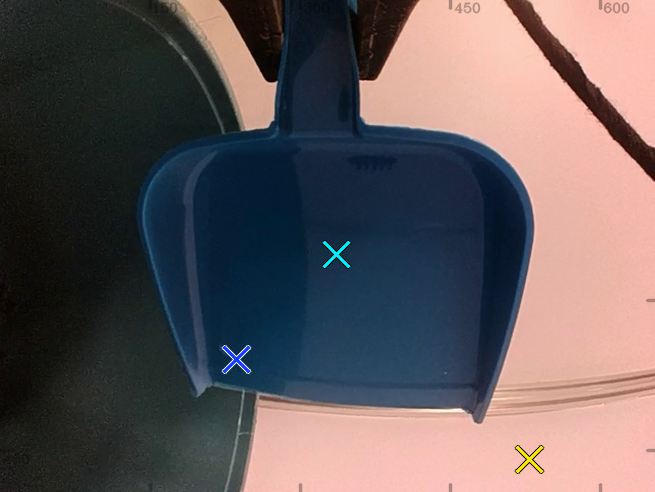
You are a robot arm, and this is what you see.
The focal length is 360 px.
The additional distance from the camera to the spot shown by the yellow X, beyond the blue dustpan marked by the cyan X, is 217 mm.
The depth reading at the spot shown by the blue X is 137 mm.
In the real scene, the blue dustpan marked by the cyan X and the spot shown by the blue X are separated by 61 mm, point to point.
